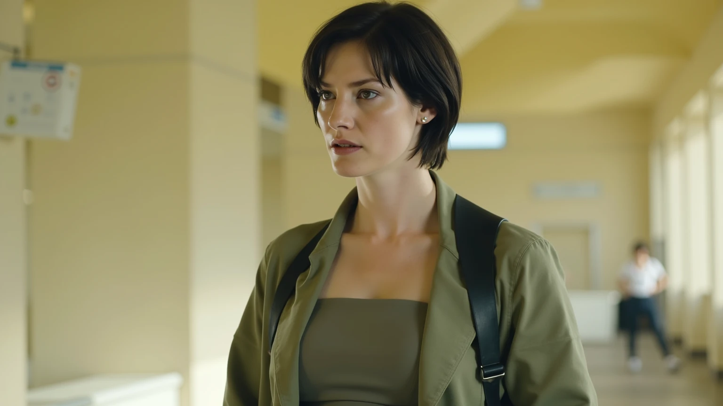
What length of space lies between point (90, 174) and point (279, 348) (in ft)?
13.8

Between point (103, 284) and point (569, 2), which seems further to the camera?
point (569, 2)

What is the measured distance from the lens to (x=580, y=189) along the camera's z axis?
1927 cm

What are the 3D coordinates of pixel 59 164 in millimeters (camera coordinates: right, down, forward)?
(-2182, -277, 5629)

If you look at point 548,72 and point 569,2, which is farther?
point 548,72

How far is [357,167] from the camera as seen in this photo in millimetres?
1778

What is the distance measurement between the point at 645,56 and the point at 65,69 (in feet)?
41.8

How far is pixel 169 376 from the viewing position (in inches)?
212

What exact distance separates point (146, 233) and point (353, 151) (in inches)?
162

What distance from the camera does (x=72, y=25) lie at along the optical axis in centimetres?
565

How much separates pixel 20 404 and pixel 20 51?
5.64ft

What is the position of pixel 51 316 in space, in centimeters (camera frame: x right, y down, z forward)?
(-224, 82, 562)

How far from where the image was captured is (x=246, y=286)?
20.6 ft

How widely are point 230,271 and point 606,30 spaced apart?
11.2 metres

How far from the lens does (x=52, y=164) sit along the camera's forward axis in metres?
5.63

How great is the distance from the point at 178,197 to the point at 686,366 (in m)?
10.2

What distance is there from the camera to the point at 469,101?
18.1m

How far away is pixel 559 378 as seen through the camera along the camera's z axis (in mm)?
1630

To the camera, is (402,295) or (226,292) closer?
(402,295)

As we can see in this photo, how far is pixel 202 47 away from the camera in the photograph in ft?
18.6

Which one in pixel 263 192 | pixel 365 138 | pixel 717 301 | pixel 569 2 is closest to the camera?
pixel 365 138

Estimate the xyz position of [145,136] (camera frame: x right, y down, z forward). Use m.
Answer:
(-1.55, -0.48, 5.58)

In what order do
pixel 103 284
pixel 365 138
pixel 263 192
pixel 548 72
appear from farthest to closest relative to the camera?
pixel 263 192
pixel 548 72
pixel 103 284
pixel 365 138
